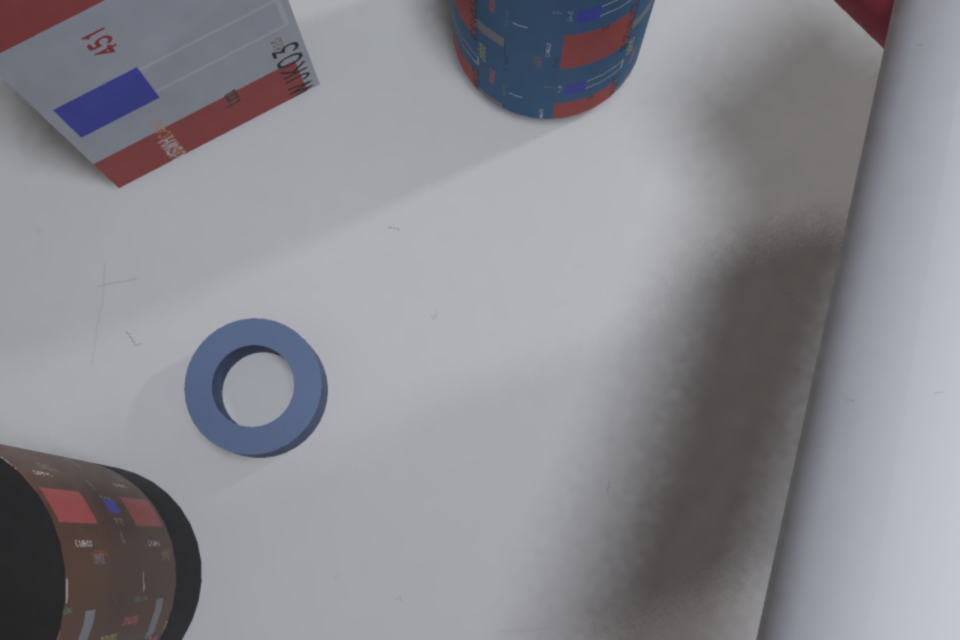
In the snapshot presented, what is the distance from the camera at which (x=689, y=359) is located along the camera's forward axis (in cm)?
49.1

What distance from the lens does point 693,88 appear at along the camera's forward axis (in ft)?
1.677

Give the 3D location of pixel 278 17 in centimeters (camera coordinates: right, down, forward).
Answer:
(-7.3, -11.0, 44.1)

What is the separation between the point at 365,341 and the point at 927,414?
318 mm

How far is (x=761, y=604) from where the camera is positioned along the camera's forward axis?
18.62 inches

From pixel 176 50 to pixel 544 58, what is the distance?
0.429 ft

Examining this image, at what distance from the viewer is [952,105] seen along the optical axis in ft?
0.779

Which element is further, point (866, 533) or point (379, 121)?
point (379, 121)

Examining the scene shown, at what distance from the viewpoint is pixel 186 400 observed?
470mm

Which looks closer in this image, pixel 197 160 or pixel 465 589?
pixel 465 589

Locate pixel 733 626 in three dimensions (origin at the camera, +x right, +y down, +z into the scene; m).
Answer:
(0.098, 0.119, 0.472)

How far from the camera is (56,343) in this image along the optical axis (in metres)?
0.494

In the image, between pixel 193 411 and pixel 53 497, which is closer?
pixel 53 497

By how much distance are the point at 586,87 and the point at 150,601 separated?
24.9 centimetres

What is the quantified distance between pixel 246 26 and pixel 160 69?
34 mm

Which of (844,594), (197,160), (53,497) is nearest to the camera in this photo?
(844,594)

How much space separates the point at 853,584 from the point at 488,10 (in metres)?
0.282

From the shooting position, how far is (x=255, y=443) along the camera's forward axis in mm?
467

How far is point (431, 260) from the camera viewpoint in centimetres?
49.9

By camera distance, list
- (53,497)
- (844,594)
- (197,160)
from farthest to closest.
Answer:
(197,160) → (53,497) → (844,594)

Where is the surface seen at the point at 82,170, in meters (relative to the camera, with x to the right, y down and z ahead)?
(-0.166, -0.062, 0.507)

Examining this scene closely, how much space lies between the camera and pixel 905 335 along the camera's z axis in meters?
0.210

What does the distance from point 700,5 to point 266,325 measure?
22.8 centimetres
